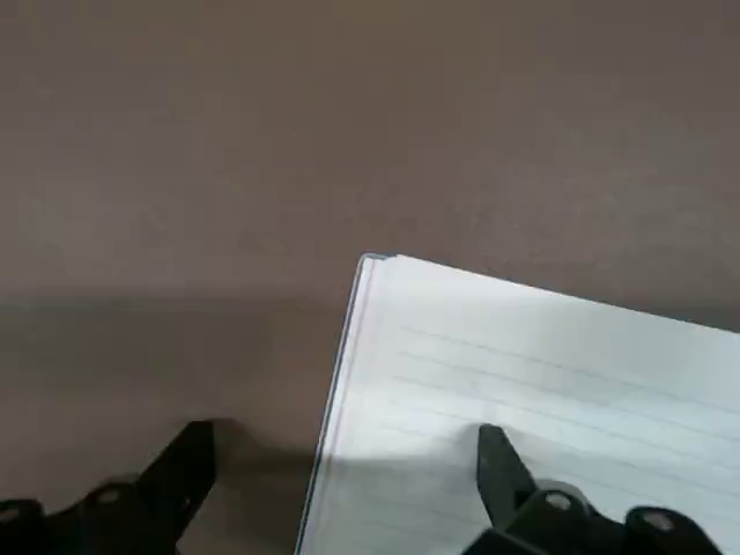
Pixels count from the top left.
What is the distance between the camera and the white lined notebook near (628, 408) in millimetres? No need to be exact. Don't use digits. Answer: One hundred thirty-nine millimetres.
